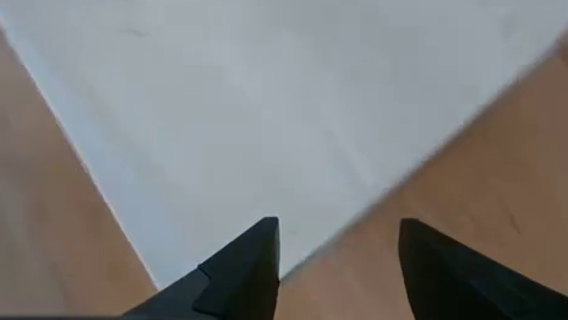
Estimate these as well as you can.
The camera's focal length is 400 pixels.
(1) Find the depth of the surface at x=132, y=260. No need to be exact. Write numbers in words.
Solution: twenty-four centimetres
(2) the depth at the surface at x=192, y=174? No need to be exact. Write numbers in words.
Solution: twenty-two centimetres
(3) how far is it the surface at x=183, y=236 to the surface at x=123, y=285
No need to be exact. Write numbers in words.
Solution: six centimetres
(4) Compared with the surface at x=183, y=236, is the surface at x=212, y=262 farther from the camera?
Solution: no
